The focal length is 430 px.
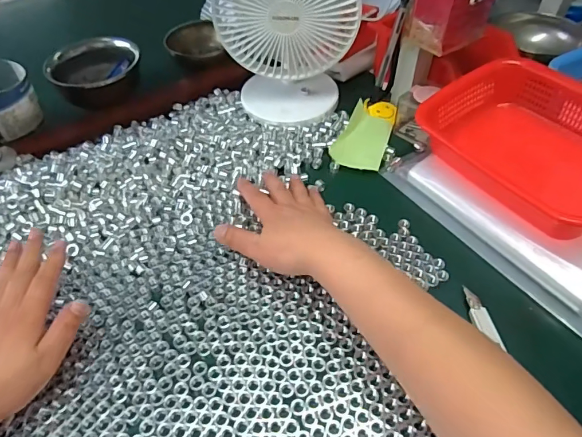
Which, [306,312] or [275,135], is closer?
[306,312]

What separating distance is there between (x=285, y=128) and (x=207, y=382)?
330 millimetres

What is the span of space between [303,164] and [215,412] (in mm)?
294

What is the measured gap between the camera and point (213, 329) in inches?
15.08

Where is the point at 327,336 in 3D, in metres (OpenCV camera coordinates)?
(0.031, 0.101, 0.377)

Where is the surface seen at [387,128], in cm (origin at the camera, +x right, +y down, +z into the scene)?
(11.9, -11.3, 54.2)

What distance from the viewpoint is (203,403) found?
342 millimetres

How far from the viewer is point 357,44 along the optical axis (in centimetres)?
64.7

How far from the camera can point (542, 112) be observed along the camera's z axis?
495mm

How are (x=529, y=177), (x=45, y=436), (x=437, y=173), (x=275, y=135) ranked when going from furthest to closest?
(x=275, y=135)
(x=437, y=173)
(x=529, y=177)
(x=45, y=436)

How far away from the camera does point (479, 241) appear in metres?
0.446

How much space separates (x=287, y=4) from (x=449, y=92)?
20.5 cm

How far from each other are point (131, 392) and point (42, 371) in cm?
7.0

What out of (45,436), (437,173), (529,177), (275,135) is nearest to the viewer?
(45,436)

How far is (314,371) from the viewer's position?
35.6 centimetres

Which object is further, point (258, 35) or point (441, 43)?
point (258, 35)

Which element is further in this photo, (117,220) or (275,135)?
(275,135)

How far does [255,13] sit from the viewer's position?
48.4 centimetres

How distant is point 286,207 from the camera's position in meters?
0.424

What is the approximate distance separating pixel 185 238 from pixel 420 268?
23.7 cm

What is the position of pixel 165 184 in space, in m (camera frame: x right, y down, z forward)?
(-0.146, -0.040, 0.496)

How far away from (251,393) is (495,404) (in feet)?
0.589

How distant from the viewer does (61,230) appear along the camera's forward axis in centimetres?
44.5
